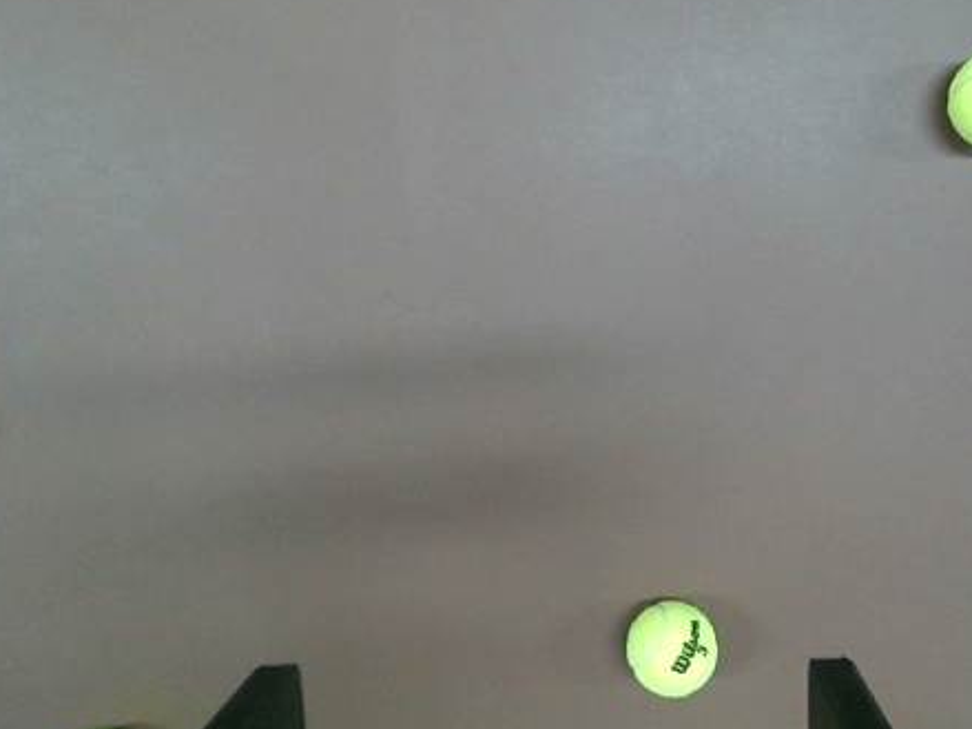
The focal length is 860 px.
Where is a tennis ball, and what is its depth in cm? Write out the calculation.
Location: (674, 648)
Edge pixels: (671, 599), (671, 699)
Apparent size = 699 − 599 = 100 px
Actual size ≈ 7.0 cm
Depth = focal length × actual size ÷ apparent size = 860 × 7.0 ÷ 100 = 60.2 cm
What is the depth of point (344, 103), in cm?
60.7
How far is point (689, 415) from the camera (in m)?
0.648
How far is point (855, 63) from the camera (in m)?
0.602
